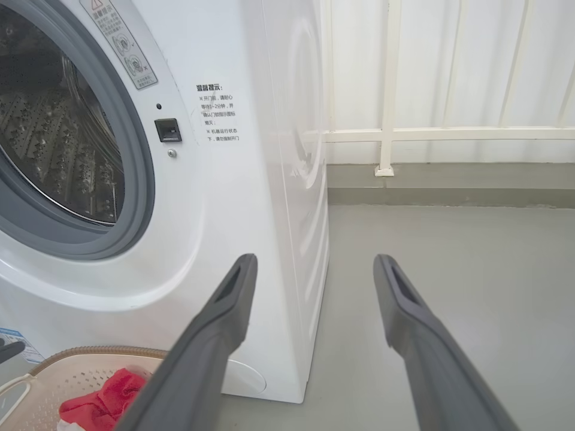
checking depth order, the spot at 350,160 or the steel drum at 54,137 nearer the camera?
steel drum at 54,137
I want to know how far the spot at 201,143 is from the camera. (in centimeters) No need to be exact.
28
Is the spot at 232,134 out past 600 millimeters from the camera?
no
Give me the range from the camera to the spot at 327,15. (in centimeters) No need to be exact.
103
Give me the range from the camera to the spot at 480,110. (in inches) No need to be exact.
43
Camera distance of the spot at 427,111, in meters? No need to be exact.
1.15
